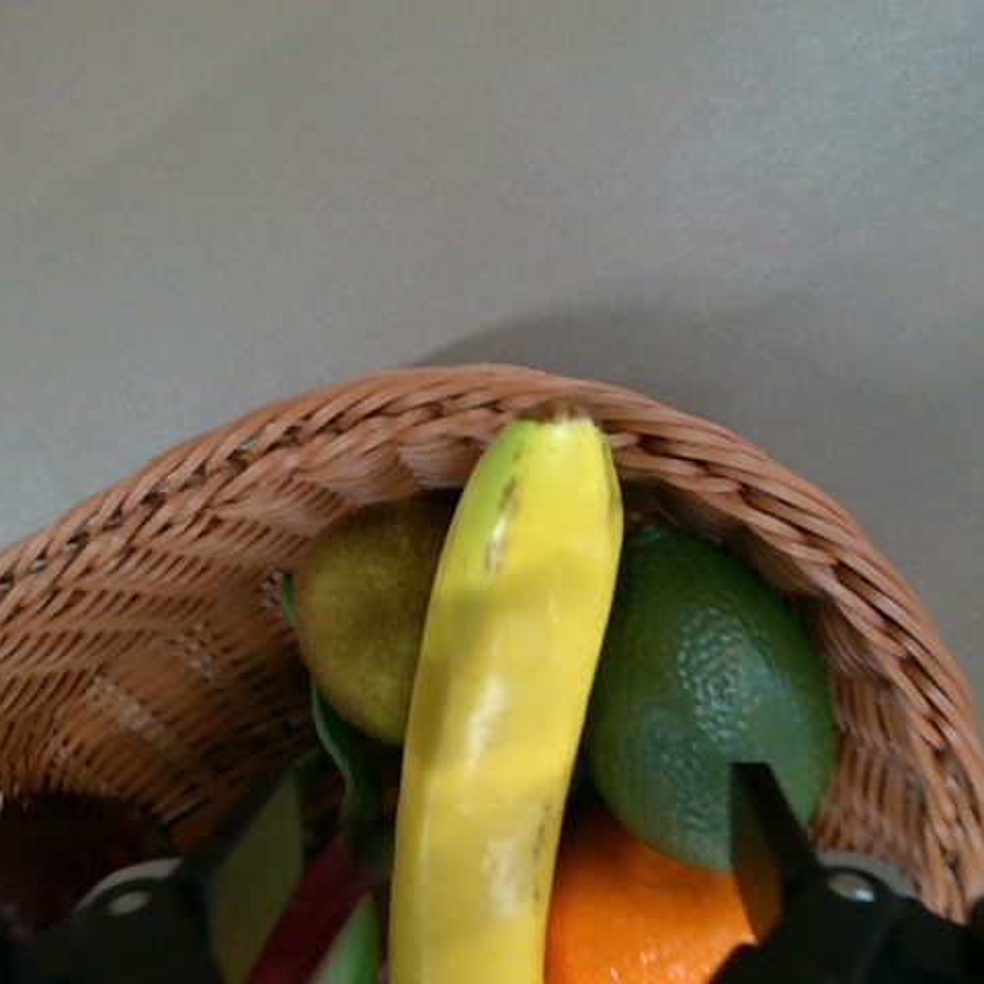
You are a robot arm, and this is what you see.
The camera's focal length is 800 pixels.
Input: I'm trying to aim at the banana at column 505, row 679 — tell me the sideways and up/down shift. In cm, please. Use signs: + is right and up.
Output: (-0.1, +2.4)
